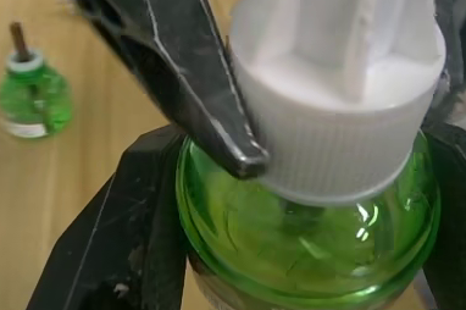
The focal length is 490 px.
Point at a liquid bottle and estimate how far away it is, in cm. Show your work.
Pixel: (32, 95)
Edge pixels: (3, 80), (66, 80)
Span in the image = 66 − 3 = 63 px
Physical span ≈ 3.6 cm
Depth = focal length × physical span ÷ span in the image = 490 × 3.6 ÷ 63 = 28.0 cm
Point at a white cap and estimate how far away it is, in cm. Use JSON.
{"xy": [344, 45], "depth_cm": 5.5}
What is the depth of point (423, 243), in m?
0.07
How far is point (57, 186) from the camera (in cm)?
29.0
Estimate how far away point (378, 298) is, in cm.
6.9
